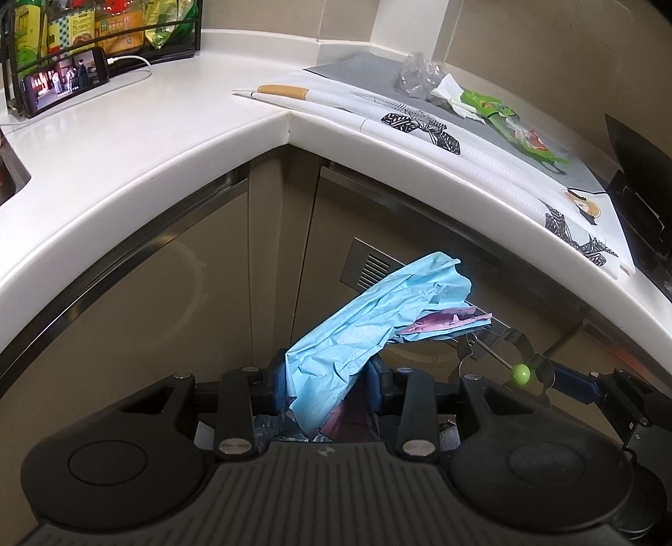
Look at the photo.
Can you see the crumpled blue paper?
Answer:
yep
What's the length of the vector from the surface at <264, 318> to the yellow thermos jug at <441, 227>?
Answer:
no yellow thermos jug visible
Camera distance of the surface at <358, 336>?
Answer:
5 in
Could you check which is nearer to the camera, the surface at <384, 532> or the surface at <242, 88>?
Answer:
the surface at <384, 532>
